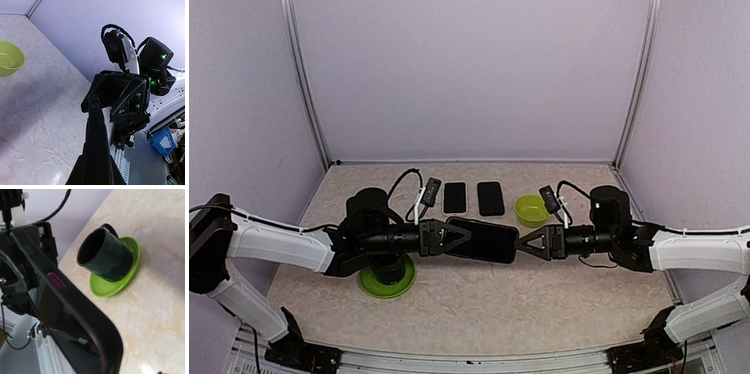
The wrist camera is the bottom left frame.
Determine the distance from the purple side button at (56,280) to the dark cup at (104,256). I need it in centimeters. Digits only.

25.4

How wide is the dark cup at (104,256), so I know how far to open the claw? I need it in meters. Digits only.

0.116

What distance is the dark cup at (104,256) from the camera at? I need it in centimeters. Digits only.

35.3

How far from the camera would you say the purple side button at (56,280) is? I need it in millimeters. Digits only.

104

